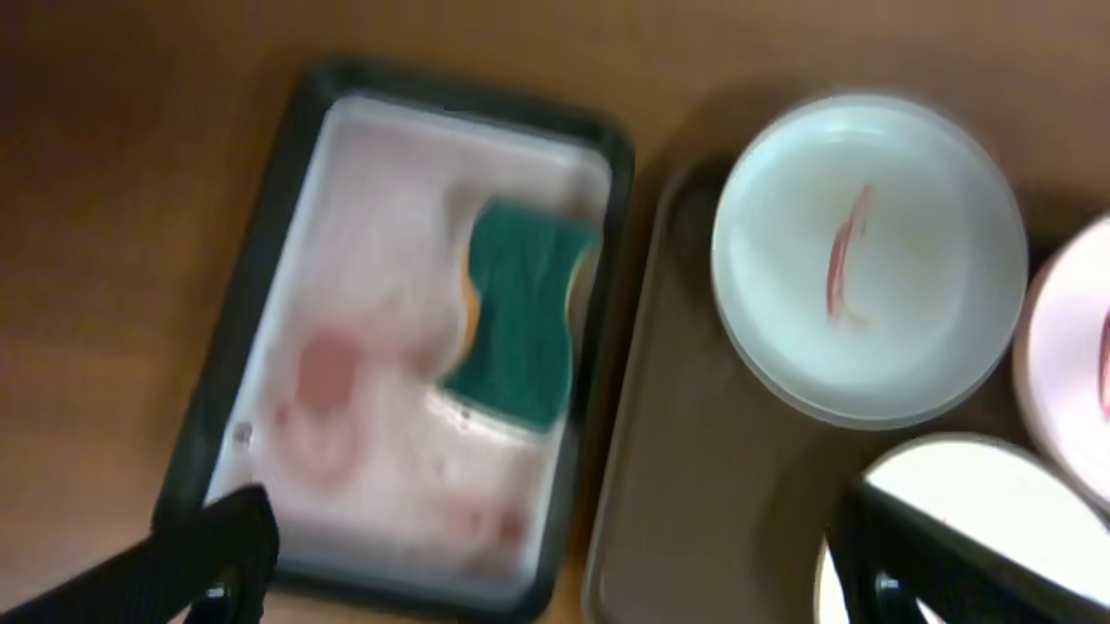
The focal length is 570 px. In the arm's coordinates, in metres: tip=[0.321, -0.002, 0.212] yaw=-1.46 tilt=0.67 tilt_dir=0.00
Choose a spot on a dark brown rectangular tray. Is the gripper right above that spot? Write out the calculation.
Dark brown rectangular tray: at (731, 470)
Spot straight below the gripper: (519, 458)
Error right in the image ≈ 0.120 m
Error up in the image ≈ -0.006 m
Image right, in the arm's axes = (cos(yaw), sin(yaw)) = (cos(-1.46), sin(-1.46)) = (0.111, -0.994)
Image up, in the arm's axes = (-sin(yaw), cos(yaw)) = (0.994, 0.111)
Move = error right · image right + error up · image up = 0.120 · (0.111, -0.994) + (-0.006) · (0.994, 0.111) = (0.007, -0.120) m
Goal = tip + move = (0.321, -0.002) + (0.007, -0.120) = (0.328, -0.122) m
Length of the move = √(0.007² + (-0.120)²) = 0.120 m
Lined up (within 0.02 m)? 0.120 ≥ 0.02, so no
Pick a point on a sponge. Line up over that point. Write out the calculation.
Sponge: at (510, 380)
Spot straight below the gripper: (519, 458)
Error right in the image ≈ -0.006 m
Error up in the image ≈ 0.039 m
Image right, in the arm's axes = (cos(yaw), sin(yaw)) = (cos(-1.46), sin(-1.46)) = (0.111, -0.994)
Image up, in the arm's axes = (-sin(yaw), cos(yaw)) = (0.994, 0.111)
Move = error right · image right + error up · image up = -0.006 · (0.111, -0.994) + 0.039 · (0.994, 0.111) = (0.038, 0.010) m
Goal = tip + move = (0.321, -0.002) + (0.038, 0.010) = (0.359, 0.008) m
Length of the move = √(0.038² + 0.010²) = 0.039 m
Lined up before moving (within 0.02 m)? 0.039 ≥ 0.02, so no
